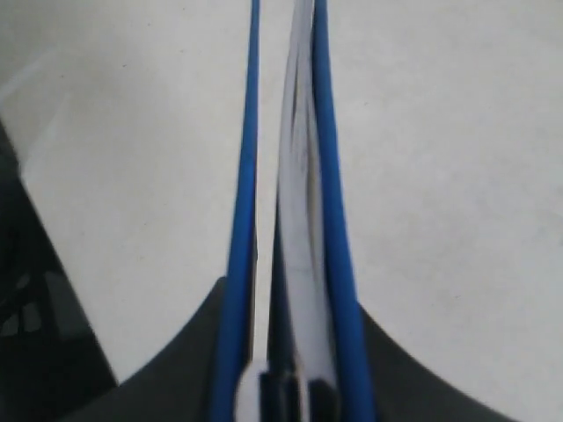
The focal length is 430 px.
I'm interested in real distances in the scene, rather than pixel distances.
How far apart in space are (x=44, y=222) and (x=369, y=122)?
32.7cm

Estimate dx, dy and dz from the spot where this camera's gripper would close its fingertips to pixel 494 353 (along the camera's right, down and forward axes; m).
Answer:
(0.145, 0.076, 0.174)

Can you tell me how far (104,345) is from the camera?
0.36 meters

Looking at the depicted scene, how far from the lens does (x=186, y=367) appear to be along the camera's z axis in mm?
74

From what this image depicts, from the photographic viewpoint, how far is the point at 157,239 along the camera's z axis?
0.39m

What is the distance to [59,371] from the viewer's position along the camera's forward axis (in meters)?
0.36

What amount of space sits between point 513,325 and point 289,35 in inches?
13.20

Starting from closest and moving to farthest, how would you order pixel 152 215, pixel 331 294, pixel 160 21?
pixel 331 294
pixel 152 215
pixel 160 21

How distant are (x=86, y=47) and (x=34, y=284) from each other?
28.4cm

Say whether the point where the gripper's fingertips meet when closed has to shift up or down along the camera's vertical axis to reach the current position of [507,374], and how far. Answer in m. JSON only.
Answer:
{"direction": "down", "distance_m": 0.087}

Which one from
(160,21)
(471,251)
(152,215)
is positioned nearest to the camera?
(471,251)

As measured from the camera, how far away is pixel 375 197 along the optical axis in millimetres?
361

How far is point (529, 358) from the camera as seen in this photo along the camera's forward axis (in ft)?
0.95

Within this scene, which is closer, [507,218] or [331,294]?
[331,294]

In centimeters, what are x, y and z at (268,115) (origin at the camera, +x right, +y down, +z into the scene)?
(-1.1, -7.5, 42.0)

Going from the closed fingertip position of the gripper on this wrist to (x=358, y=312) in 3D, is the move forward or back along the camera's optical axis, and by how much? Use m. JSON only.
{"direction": "back", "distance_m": 0.025}

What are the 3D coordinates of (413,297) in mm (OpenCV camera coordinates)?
(99, 77, 321)

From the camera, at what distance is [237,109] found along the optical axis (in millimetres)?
432

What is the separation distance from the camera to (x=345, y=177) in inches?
14.76

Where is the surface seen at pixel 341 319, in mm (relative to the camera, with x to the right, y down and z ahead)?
(13, 27, 91)

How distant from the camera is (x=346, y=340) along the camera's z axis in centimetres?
8.3

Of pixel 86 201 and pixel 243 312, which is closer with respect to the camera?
pixel 243 312

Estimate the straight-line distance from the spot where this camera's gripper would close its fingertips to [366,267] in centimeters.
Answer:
23.0

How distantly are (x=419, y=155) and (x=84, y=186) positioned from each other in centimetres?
32.1

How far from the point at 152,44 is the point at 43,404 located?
37.3 cm

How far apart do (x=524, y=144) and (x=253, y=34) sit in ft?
0.94
